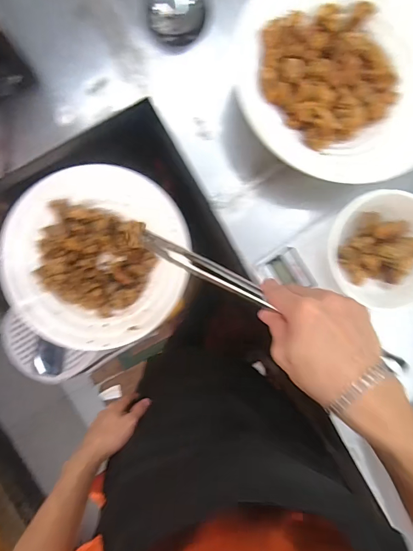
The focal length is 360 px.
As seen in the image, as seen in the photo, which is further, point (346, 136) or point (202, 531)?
point (346, 136)

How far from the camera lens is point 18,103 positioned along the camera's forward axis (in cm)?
51.3

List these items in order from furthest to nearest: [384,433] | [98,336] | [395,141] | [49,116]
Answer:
[98,336] → [49,116] → [395,141] → [384,433]

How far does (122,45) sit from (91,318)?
1.369 ft

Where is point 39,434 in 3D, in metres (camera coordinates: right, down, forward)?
(-0.686, 0.657, 1.468)

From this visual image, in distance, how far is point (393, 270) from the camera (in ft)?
1.524

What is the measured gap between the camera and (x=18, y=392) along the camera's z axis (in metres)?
1.480

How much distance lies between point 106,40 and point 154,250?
33.8 centimetres

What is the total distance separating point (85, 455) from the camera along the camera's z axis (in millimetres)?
478

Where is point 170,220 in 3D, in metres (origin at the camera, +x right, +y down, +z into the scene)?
(-0.059, -0.089, 0.596)

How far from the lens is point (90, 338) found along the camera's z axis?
1.967 ft

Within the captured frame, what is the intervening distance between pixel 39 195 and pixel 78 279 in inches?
5.86

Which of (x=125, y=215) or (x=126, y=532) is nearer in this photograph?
(x=126, y=532)

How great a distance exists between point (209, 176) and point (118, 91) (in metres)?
0.180

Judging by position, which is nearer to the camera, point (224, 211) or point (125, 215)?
point (224, 211)

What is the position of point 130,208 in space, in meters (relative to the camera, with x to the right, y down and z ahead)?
(-0.128, -0.111, 0.618)

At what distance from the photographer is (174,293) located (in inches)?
23.19

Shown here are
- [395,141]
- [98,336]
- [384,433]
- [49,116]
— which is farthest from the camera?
[98,336]

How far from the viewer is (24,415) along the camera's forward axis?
1.486 meters

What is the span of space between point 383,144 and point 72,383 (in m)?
1.386

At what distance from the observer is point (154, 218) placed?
60.3cm

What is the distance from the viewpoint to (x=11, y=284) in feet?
1.956

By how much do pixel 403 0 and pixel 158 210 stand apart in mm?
453
